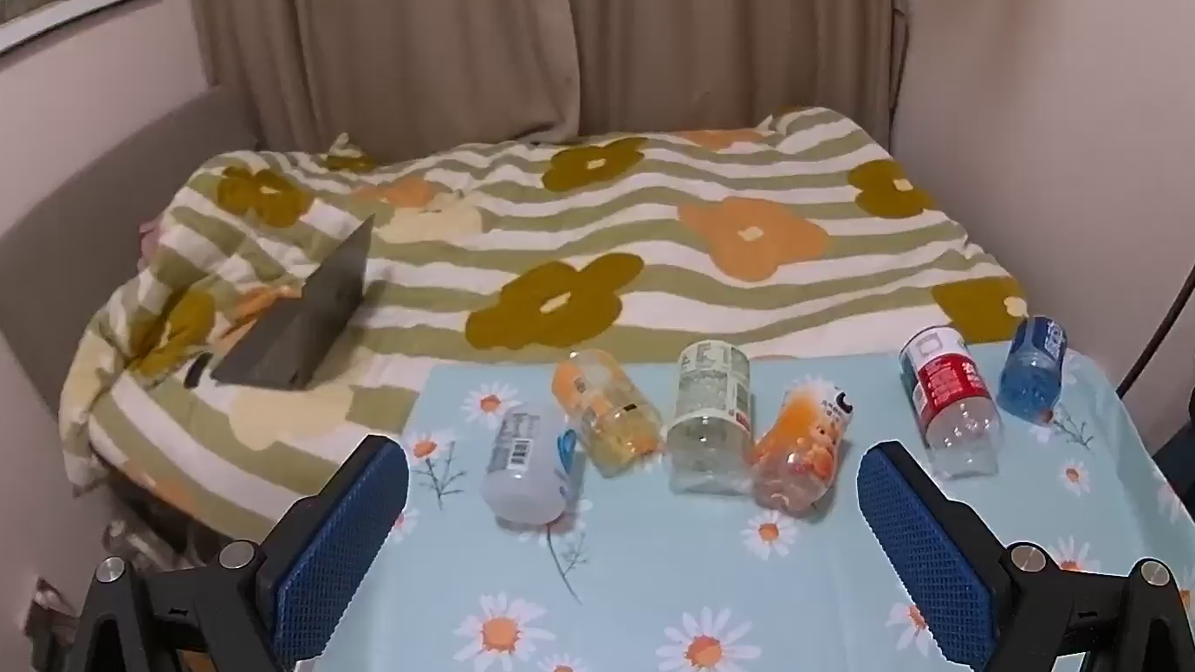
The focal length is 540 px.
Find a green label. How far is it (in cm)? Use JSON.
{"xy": [710, 418], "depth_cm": 36.8}
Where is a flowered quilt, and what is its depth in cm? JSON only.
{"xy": [640, 245], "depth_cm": 95.2}
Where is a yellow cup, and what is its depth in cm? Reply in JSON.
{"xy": [607, 410], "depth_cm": 38.3}
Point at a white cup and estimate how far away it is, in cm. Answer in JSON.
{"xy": [525, 470], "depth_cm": 34.1}
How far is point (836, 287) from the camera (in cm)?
85.7
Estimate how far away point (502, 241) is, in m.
1.077
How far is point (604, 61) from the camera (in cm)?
148.3
